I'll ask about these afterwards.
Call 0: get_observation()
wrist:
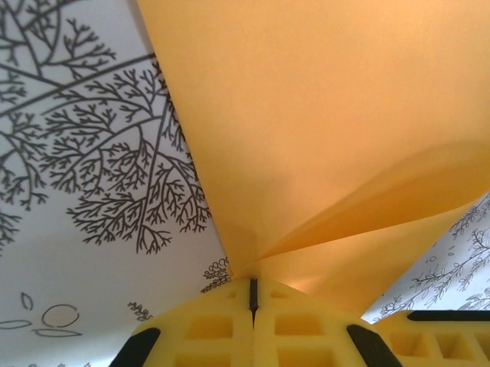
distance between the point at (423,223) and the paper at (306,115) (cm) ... 7.8
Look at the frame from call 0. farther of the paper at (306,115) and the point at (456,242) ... point at (456,242)
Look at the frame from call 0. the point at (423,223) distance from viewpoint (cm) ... 11.9
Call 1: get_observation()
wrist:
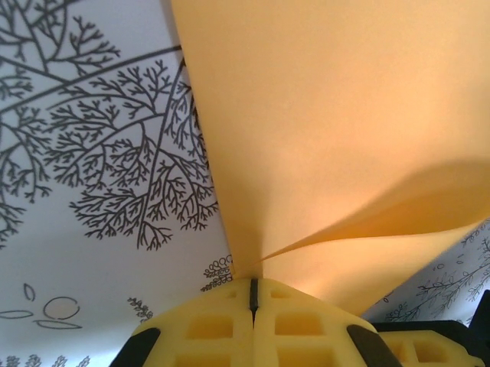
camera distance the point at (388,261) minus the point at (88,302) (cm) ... 4.2
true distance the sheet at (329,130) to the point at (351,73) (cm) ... 1.5
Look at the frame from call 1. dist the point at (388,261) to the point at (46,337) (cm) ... 11.4
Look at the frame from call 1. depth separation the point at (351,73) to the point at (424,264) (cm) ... 5.2
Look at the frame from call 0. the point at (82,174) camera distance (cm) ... 6.0
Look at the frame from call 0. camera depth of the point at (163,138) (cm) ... 6.4
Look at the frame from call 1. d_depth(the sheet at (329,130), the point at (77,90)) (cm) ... 2.5
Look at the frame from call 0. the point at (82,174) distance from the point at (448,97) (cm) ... 10.7
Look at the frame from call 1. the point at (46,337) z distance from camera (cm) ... 7.3
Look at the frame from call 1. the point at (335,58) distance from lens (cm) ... 7.3
